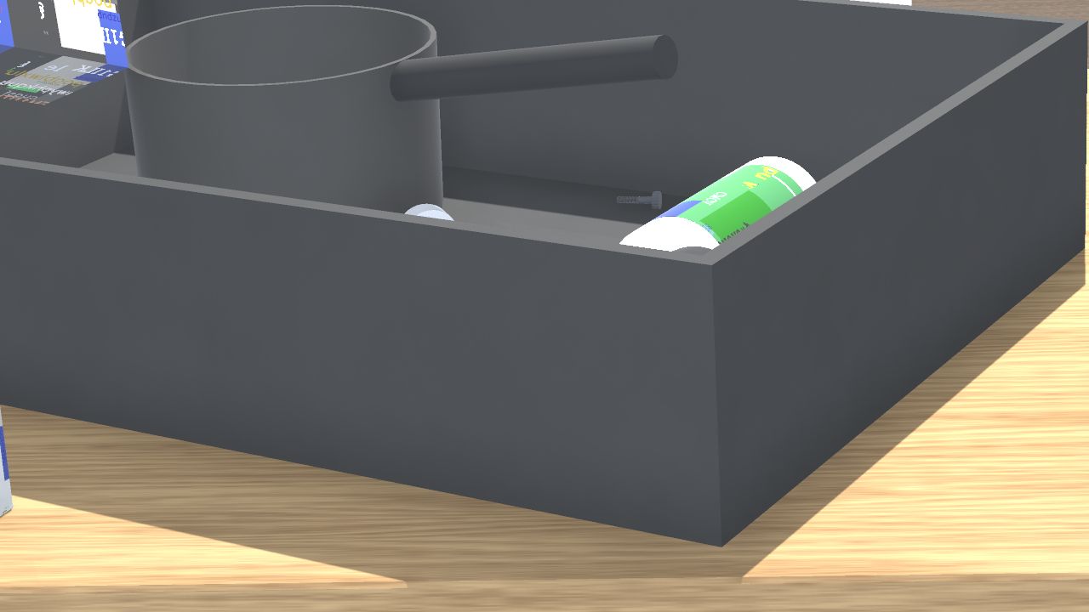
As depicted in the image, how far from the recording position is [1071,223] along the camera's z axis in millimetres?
1431

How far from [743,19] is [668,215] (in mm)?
195

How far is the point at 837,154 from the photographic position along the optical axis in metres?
1.502

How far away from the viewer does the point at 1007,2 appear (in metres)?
5.746

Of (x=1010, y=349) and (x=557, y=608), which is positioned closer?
(x=557, y=608)

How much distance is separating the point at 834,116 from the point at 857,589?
44.6 centimetres

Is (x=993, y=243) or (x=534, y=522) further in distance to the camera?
(x=993, y=243)

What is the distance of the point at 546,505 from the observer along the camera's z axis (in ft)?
3.856

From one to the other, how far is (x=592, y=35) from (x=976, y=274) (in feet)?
1.044

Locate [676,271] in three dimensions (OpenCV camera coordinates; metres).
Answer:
(0.052, -0.013, 1.104)

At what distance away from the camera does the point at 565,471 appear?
116.4 cm

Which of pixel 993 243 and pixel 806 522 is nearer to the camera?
pixel 806 522

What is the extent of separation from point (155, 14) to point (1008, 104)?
599 millimetres

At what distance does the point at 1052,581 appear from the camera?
1.096m

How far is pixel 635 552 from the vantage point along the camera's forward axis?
1.135 meters

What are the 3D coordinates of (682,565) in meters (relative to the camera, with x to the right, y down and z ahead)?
(0.055, 0.103, 1.121)

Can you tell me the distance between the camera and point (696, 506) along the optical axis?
113.5cm

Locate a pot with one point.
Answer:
(336, 118)
